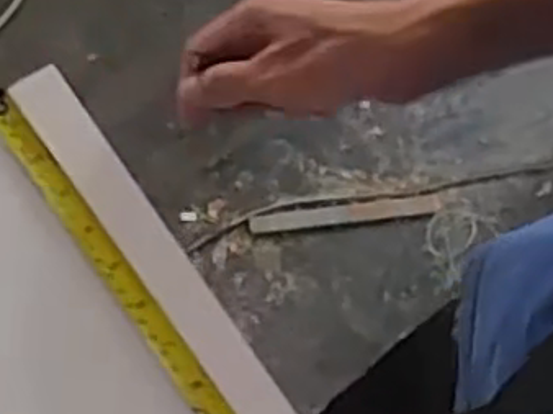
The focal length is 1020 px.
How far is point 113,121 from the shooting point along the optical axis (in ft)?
4.85

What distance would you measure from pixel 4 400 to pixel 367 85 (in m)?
0.25

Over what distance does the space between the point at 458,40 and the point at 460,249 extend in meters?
0.96

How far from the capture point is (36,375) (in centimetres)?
54.4

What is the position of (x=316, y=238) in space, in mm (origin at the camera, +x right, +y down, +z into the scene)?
(56, 44, 1441)

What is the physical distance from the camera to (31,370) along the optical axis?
1.785ft

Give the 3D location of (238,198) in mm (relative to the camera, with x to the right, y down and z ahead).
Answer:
(-56, -12, 1454)

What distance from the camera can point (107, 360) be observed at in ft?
1.82

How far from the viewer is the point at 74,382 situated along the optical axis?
549 millimetres

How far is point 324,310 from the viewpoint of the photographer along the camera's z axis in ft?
4.60

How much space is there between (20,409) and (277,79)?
8.74 inches

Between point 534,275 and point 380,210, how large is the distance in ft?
2.93

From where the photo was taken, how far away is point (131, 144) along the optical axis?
1.46 meters

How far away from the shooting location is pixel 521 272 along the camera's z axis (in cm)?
57.3

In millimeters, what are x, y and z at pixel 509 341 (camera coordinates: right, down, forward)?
(126, 72, 561)

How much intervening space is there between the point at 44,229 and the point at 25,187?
0.085 ft

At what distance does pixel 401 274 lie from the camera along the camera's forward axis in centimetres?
141.9

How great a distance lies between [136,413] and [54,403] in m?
0.04
